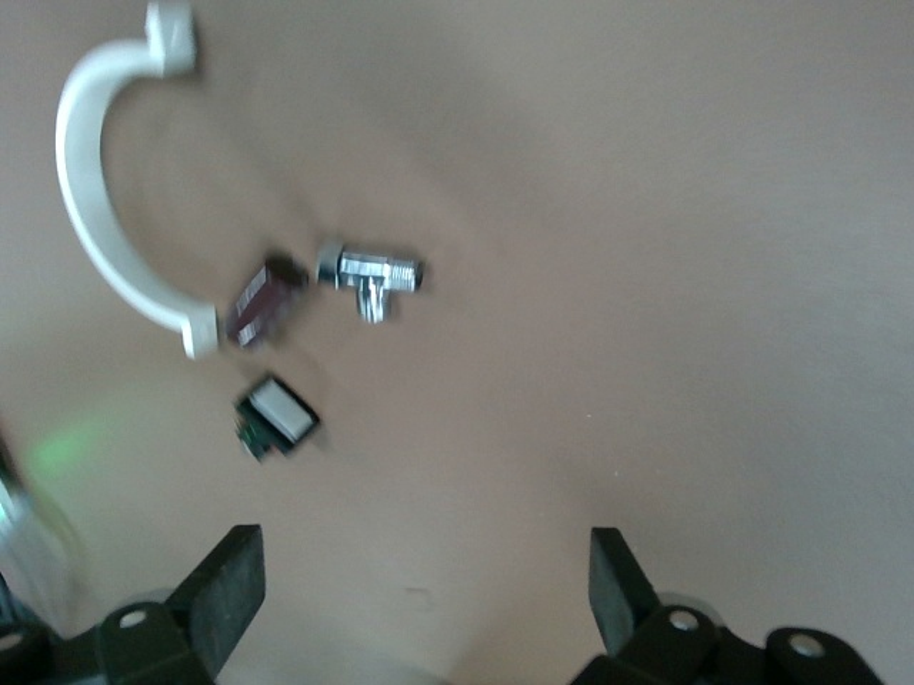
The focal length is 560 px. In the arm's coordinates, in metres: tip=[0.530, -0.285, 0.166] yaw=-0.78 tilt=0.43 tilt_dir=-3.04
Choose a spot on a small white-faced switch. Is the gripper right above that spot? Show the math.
Small white-faced switch: pixel (280, 417)
Where the gripper would land: (526, 339)
Gap right in the image ≈ -0.158 m
Gap up in the image ≈ -0.062 m
Image right, in the arm's axes = (cos(yaw), sin(yaw)) = (cos(-0.78), sin(-0.78)) = (0.711, -0.703)
Image up, in the arm's axes = (-sin(yaw), cos(yaw)) = (0.703, 0.711)
Move = gap right × image right + gap up × image up = -0.158 × (0.711, -0.703) + (-0.062) × (0.703, 0.711) = (-0.156, 0.067) m
Target = tip + move = (0.530, -0.285) + (-0.156, 0.067) = (0.374, -0.218) m
Distance to move = √((-0.156)² + 0.067²) = 0.170 m
Lined up (within 0.02 m)? 0.170 ≥ 0.02, so no
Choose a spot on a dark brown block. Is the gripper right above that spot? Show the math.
Dark brown block: pixel (259, 303)
Where the gripper would land: (526, 339)
Gap right in the image ≈ -0.157 m
Gap up in the image ≈ 0.018 m
Image right, in the arm's axes = (cos(yaw), sin(yaw)) = (cos(-0.78), sin(-0.78)) = (0.711, -0.703)
Image up, in the arm's axes = (-sin(yaw), cos(yaw)) = (0.703, 0.711)
Move = gap right × image right + gap up × image up = -0.157 × (0.711, -0.703) + 0.018 × (0.703, 0.711) = (-0.099, 0.123) m
Target = tip + move = (0.530, -0.285) + (-0.099, 0.123) = (0.431, -0.162) m
Distance to move = √((-0.099)² + 0.123²) = 0.158 m
Lined up (within 0.02 m)? 0.158 ≥ 0.02, so no
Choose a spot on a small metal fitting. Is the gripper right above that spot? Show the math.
Small metal fitting: pixel (367, 273)
Where the gripper would land: (526, 339)
Gap right in the image ≈ -0.086 m
Gap up in the image ≈ 0.039 m
Image right, in the arm's axes = (cos(yaw), sin(yaw)) = (cos(-0.78), sin(-0.78)) = (0.711, -0.703)
Image up, in the arm's axes = (-sin(yaw), cos(yaw)) = (0.703, 0.711)
Move = gap right × image right + gap up × image up = -0.086 × (0.711, -0.703) + 0.039 × (0.703, 0.711) = (-0.034, 0.088) m
Target = tip + move = (0.530, -0.285) + (-0.034, 0.088) = (0.496, -0.197) m
Distance to move = √((-0.034)² + 0.088²) = 0.094 m
Lined up (within 0.02 m)? 0.094 ≥ 0.02, so no
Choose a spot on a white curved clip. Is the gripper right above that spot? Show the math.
White curved clip: pixel (84, 187)
Where the gripper would land: (526, 339)
Gap right in the image ≈ -0.281 m
Gap up in the image ≈ 0.082 m
Image right, in the arm's axes = (cos(yaw), sin(yaw)) = (cos(-0.78), sin(-0.78)) = (0.711, -0.703)
Image up, in the arm's axes = (-sin(yaw), cos(yaw)) = (0.703, 0.711)
Move = gap right × image right + gap up × image up = -0.281 × (0.711, -0.703) + 0.082 × (0.703, 0.711) = (-0.142, 0.256) m
Target = tip + move = (0.530, -0.285) + (-0.142, 0.256) = (0.388, -0.029) m
Distance to move = √((-0.142)² + 0.256²) = 0.293 m
Lined up (within 0.02 m)? 0.293 ≥ 0.02, so no
